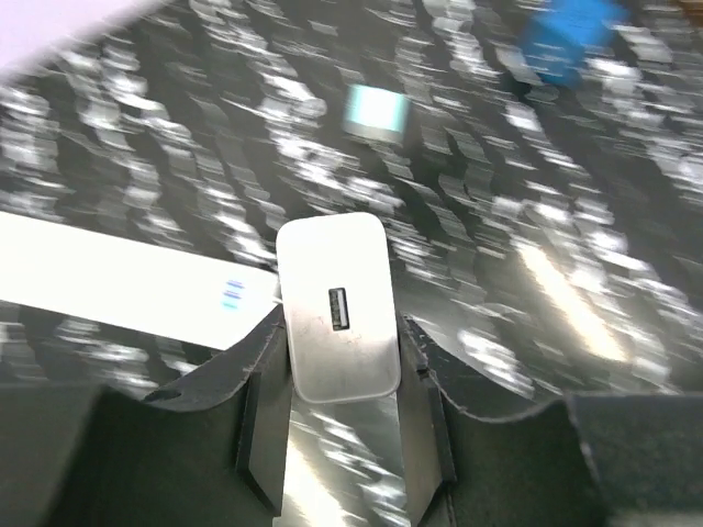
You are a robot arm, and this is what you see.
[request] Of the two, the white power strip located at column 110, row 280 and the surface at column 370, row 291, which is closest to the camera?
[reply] surface at column 370, row 291
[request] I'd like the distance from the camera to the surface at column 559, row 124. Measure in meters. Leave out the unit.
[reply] 0.465
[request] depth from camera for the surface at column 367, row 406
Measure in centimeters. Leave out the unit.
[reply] 40.1
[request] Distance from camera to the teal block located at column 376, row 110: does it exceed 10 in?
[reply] yes
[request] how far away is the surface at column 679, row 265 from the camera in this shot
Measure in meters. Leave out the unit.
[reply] 0.439
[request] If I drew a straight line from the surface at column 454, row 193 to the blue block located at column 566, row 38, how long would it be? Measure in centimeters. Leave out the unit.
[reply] 18.3
